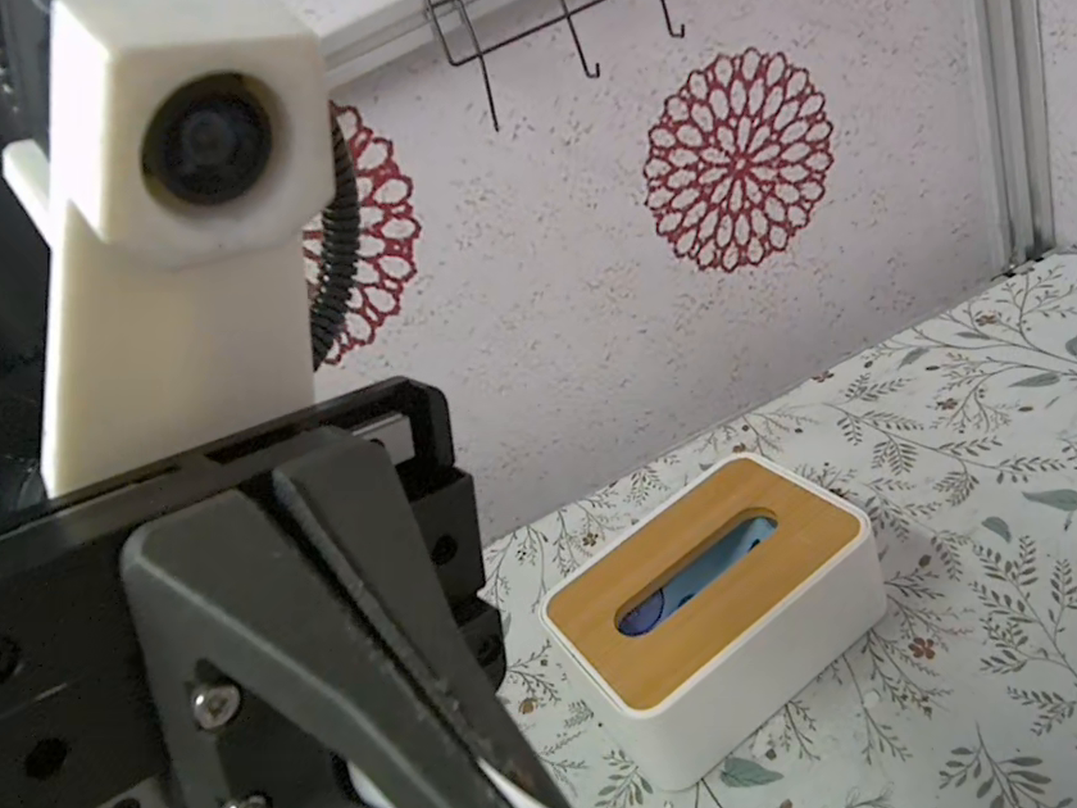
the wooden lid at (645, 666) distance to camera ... 47.2 cm
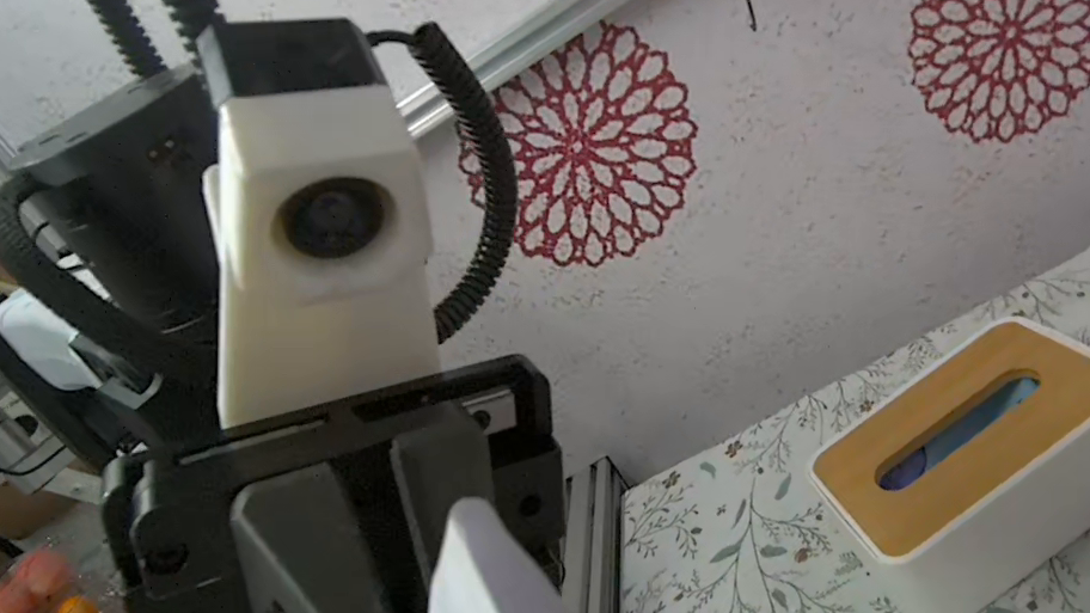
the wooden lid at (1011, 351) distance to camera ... 52.9 cm
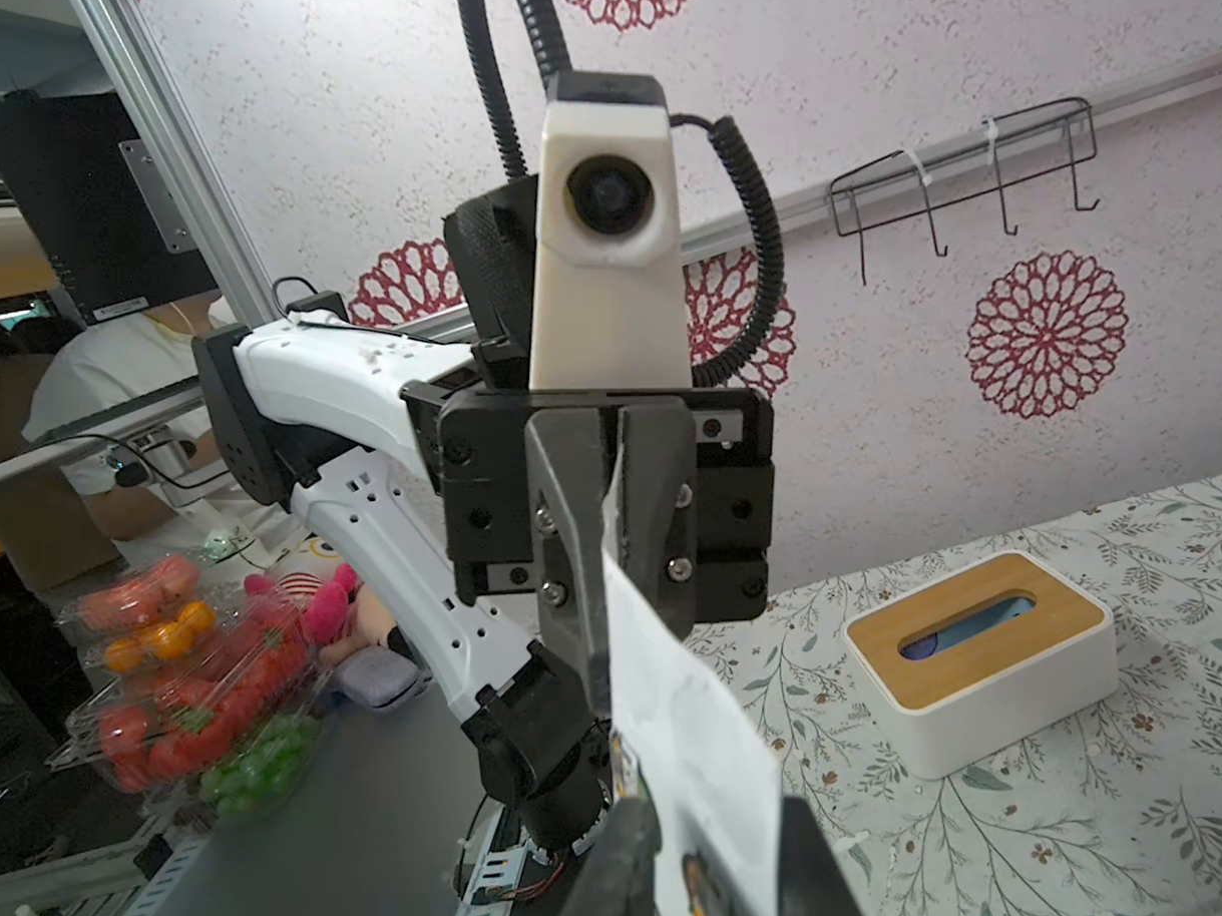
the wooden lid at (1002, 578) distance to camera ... 56.8 cm
